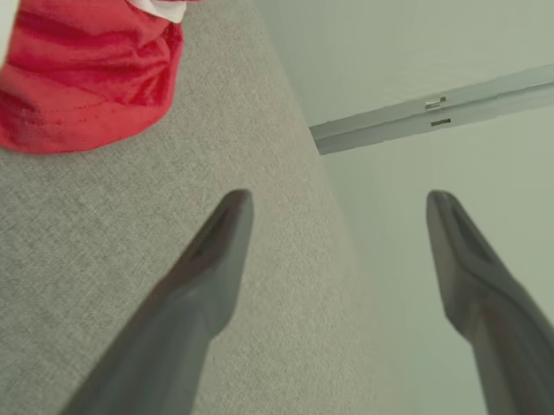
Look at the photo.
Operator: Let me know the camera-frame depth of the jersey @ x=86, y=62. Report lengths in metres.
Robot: approximately 0.166 m
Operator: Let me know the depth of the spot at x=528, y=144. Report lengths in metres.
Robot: approximately 0.723 m
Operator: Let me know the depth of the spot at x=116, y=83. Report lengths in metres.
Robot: approximately 0.188 m
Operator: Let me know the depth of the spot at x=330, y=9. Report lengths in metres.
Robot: approximately 0.673 m
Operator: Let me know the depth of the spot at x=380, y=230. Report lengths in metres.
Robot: approximately 0.922 m
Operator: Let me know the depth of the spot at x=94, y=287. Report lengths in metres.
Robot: approximately 0.181 m
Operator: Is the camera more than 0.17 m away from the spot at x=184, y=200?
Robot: yes
